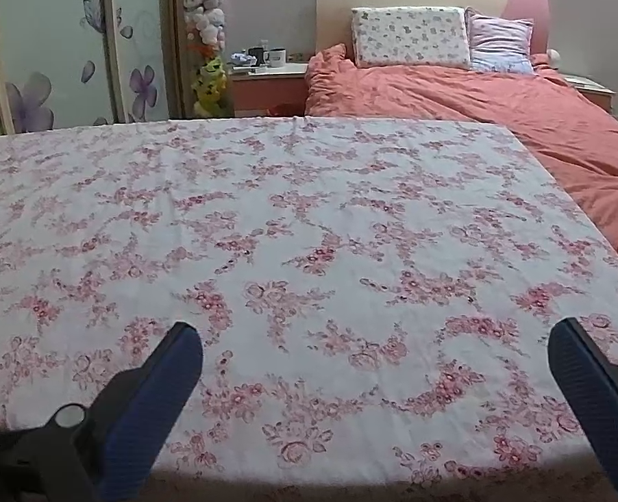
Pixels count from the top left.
d_depth(the spot at <373, 35>, the spot at <281, 483>) (cm)	183.0
